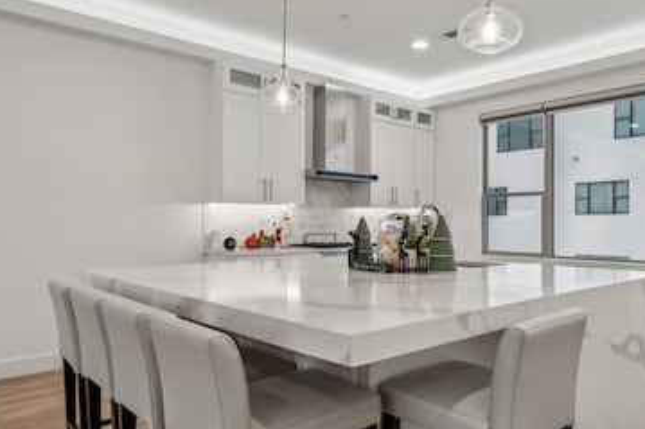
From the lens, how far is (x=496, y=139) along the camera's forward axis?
627 centimetres

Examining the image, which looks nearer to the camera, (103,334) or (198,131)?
(103,334)

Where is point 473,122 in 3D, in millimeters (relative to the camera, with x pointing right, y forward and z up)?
(1861, 6334, 1119)

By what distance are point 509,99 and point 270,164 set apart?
280 centimetres

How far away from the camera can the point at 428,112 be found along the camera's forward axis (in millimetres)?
6709

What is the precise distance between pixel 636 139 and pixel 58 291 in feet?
16.4

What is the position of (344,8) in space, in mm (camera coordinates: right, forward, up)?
(202, 4395, 1672)

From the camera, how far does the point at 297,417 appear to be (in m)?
1.48

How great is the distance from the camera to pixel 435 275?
236cm

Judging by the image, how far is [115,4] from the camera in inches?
182

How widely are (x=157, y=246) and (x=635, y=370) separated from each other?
3.97 m

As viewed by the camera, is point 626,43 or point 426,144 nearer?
point 626,43

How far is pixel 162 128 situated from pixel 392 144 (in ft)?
8.46

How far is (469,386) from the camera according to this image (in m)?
1.61

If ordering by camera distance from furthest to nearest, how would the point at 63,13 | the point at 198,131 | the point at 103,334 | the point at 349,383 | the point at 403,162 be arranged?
the point at 403,162
the point at 198,131
the point at 63,13
the point at 103,334
the point at 349,383

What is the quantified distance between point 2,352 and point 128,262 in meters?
1.05

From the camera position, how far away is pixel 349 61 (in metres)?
5.86

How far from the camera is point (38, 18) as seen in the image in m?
4.32

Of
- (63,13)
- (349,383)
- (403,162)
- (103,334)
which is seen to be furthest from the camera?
(403,162)

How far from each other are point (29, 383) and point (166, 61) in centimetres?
277

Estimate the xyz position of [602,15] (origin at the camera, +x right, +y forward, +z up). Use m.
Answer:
(2.36, 4.21, 1.68)

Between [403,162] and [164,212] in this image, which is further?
[403,162]

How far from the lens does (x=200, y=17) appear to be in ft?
15.8
